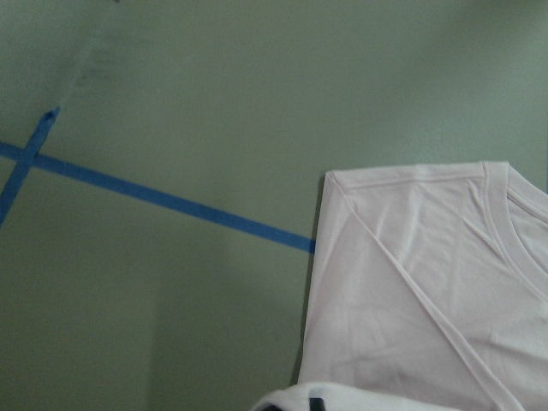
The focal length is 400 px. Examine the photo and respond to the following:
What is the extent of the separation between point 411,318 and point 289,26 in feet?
0.841

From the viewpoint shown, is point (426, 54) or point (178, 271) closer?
point (178, 271)

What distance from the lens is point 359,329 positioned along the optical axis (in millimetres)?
273

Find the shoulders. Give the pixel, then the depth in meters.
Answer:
[411,178], 0.316 meters

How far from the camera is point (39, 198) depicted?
272 millimetres

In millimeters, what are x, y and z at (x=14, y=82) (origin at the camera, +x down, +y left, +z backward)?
(-93, 192, -293)

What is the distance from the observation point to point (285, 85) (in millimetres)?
326

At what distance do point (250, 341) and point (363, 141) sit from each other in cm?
17.7

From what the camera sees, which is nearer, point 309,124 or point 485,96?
point 309,124

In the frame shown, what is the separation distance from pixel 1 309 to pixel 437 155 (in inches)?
13.15

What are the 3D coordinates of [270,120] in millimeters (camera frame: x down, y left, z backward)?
(-69, 3, -315)

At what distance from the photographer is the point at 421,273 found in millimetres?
293

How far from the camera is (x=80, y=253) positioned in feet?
0.871

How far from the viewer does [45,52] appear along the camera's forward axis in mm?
303

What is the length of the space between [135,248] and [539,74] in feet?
1.273

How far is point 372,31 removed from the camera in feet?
1.167

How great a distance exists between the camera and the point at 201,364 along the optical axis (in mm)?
256

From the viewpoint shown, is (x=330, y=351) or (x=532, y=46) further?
(x=532, y=46)
